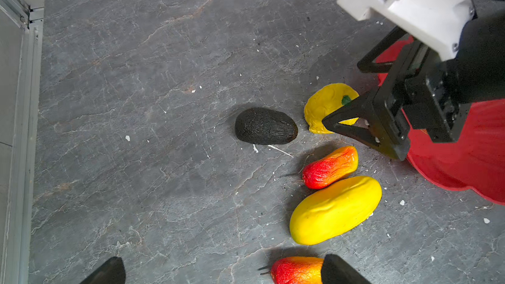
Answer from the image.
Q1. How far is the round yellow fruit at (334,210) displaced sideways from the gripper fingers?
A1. 141 mm to the right

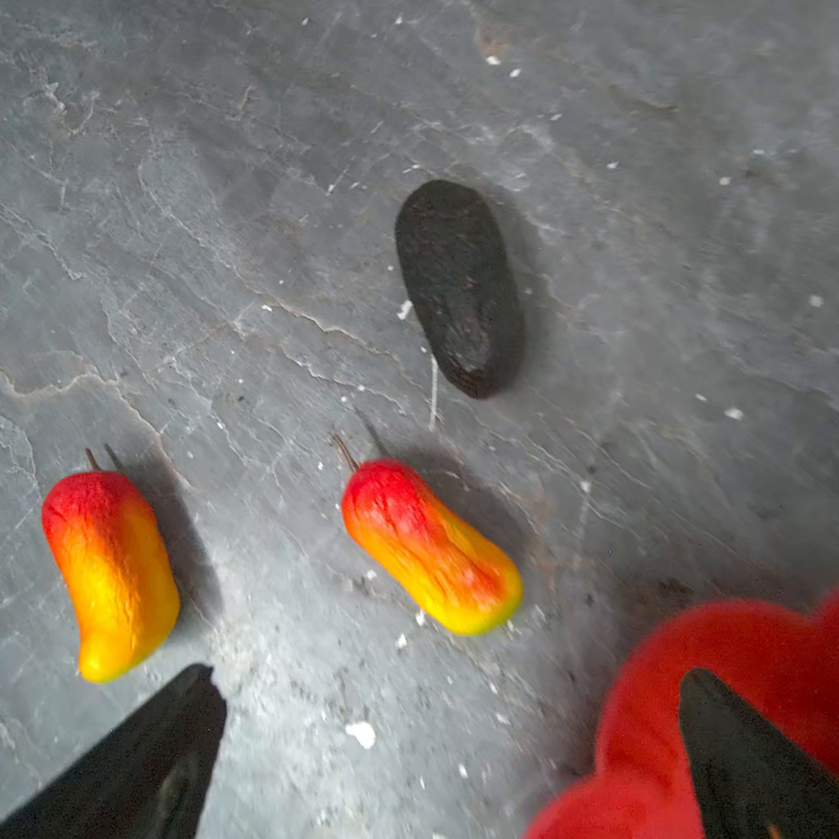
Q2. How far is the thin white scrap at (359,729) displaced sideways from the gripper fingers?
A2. 42 mm to the left

